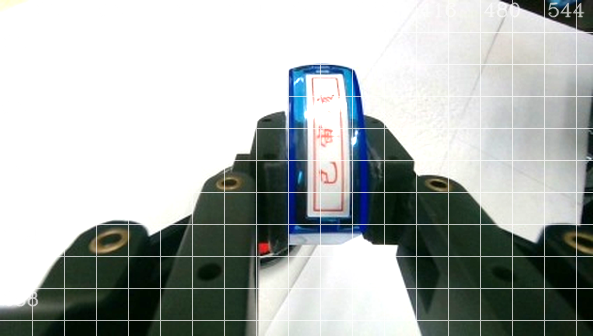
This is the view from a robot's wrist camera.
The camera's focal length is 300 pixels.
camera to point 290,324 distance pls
about 171 mm
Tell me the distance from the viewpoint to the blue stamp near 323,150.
about 90 mm
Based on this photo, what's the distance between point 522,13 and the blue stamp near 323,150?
about 419 mm
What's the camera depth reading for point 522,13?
about 362 mm
